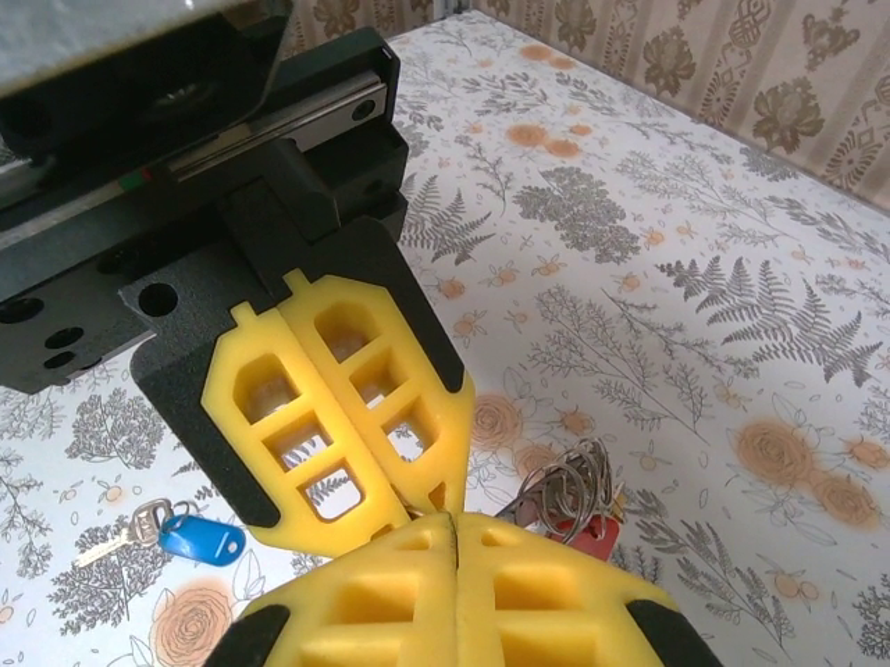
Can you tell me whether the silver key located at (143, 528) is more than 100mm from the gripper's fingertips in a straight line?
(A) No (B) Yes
B
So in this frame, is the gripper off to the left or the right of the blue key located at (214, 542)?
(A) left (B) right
B
